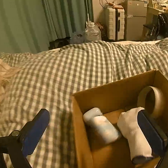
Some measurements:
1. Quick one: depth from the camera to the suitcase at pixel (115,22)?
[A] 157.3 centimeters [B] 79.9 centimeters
A
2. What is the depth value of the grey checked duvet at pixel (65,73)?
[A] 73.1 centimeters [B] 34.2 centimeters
B
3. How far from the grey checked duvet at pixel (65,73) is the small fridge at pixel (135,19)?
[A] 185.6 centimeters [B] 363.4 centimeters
A
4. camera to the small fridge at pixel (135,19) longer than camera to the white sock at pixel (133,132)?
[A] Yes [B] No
A
